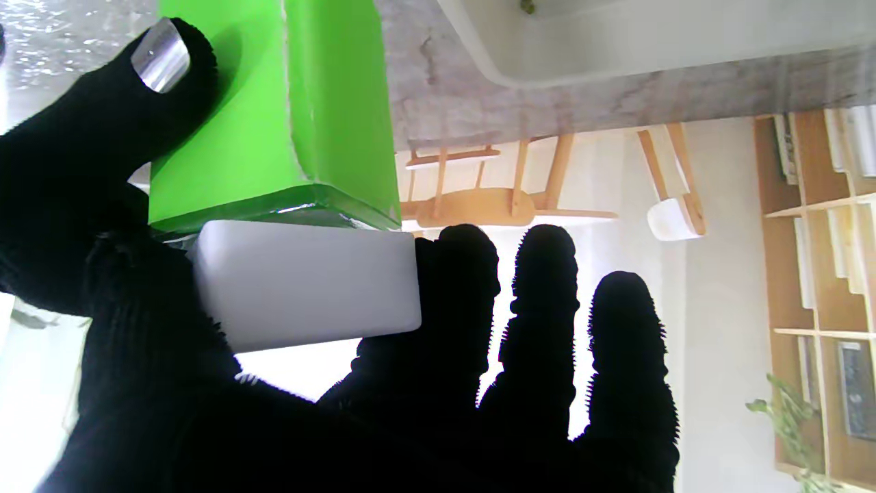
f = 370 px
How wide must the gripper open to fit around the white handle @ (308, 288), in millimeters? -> About 26 mm across.
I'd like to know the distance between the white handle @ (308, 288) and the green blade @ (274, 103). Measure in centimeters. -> Roughly 5.0 cm.
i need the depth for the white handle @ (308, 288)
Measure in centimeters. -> 8.2 cm or so.
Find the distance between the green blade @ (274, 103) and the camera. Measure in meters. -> I'd estimate 0.096 m.
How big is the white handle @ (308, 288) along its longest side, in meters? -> 0.049 m end to end.
